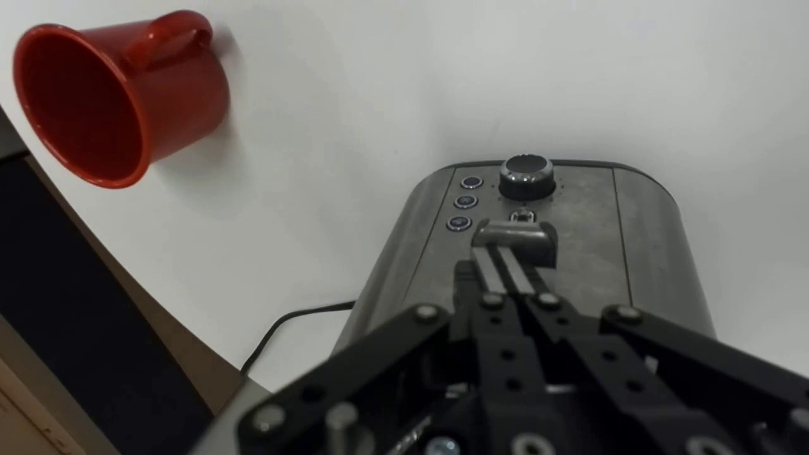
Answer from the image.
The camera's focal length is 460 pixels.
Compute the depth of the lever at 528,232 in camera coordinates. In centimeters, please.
18.3 cm
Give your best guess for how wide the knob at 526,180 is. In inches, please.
1.0 in
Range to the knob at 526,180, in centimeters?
22.4 cm
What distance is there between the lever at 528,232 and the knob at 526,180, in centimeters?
5.0 cm
